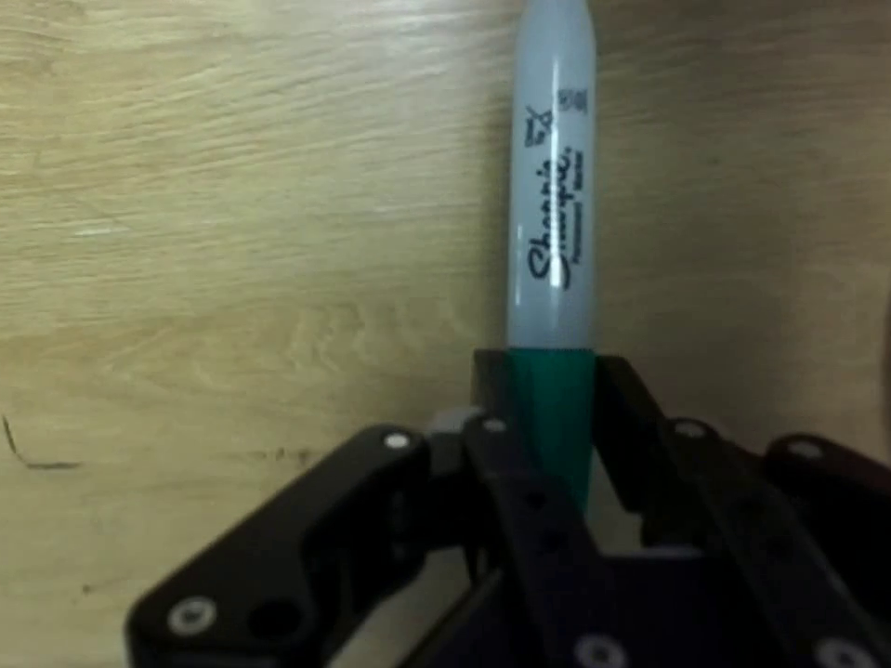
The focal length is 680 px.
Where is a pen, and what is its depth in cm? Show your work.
Position in the image: (552, 154)
Endpoints: (509, 252), (594, 252)
Apparent size = 594 − 509 = 85 px
Physical size ≈ 2.0 cm
Distance = focal length × physical size / apparent size = 680 × 2.0 / 85 = 16.0 cm
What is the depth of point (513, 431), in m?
0.13
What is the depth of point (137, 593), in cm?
34.8
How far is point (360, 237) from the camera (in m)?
0.28
